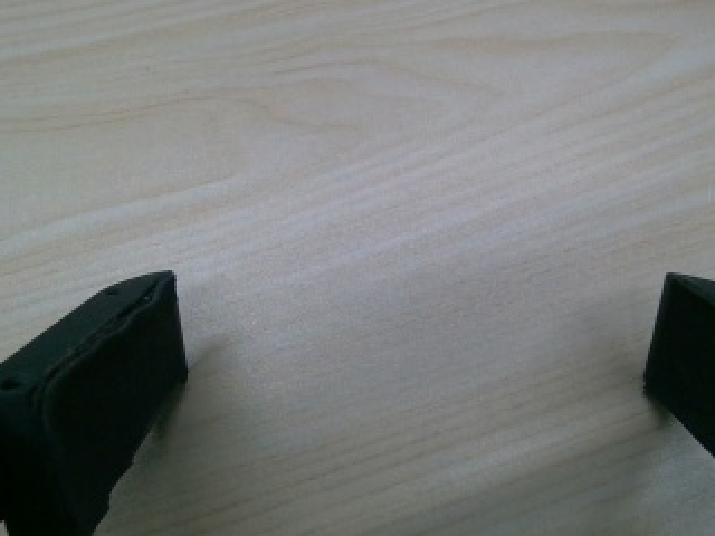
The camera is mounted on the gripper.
Prompt: Could you estimate how far pixel (468, 110) is from the camera?
Response: 12.7 centimeters.

Prompt: Which of these is closer to the viewer: pixel (401, 112) or pixel (427, 374)?
Response: Pixel (427, 374).

Prompt: How much distance separates the camera from pixel (713, 159)?
Response: 11.8 centimeters.

Prompt: how far is pixel (427, 374) from pixel (468, 110) in real life
Response: 7.1 centimeters.

Prompt: I'd like the distance from the camera to pixel (132, 155).
Response: 12.3 centimeters.

